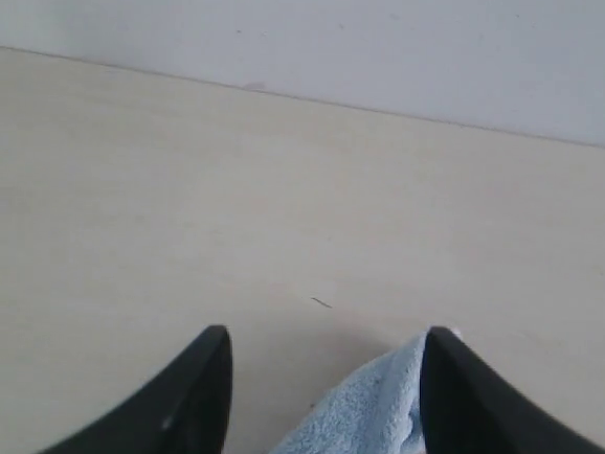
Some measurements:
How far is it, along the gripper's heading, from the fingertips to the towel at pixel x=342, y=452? 0.17 m.
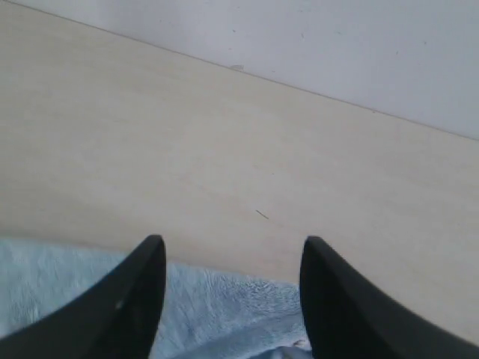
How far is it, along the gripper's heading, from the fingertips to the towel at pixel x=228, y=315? 0.19 m.
